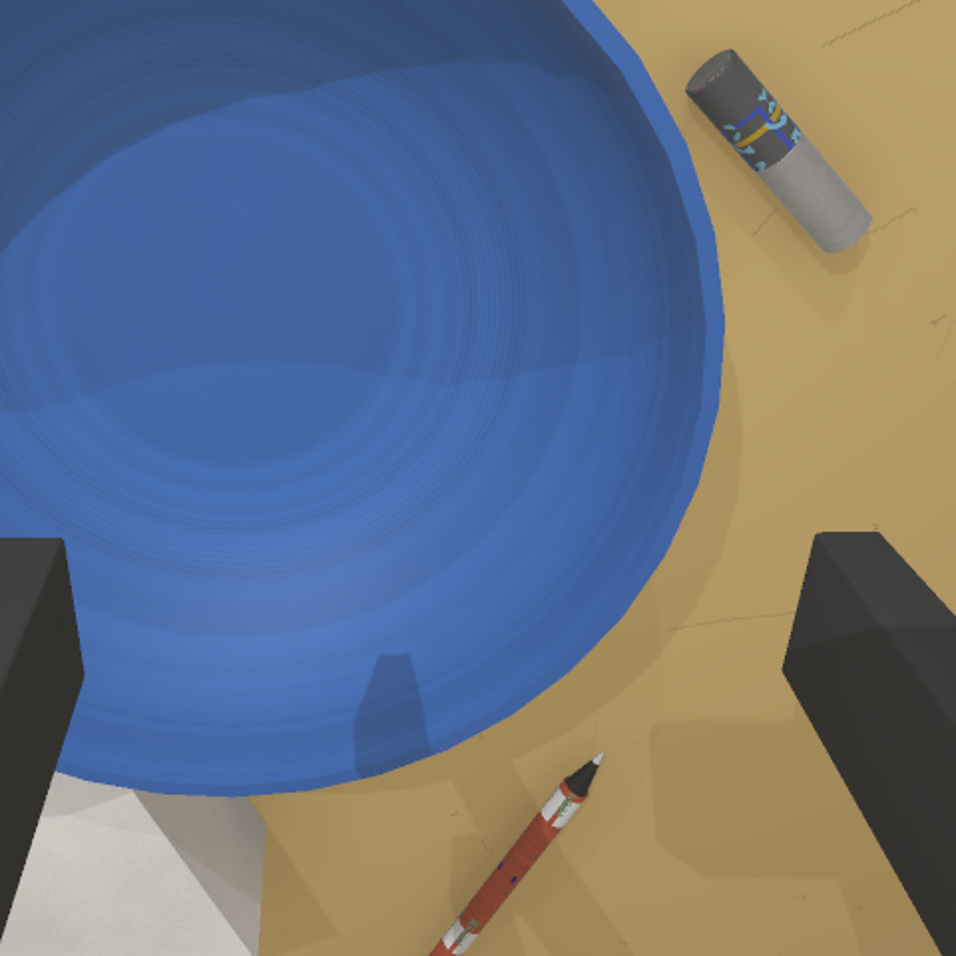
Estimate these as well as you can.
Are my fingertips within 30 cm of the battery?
yes
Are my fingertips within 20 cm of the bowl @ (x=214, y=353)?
yes
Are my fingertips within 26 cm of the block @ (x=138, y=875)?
yes
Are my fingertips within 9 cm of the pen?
no
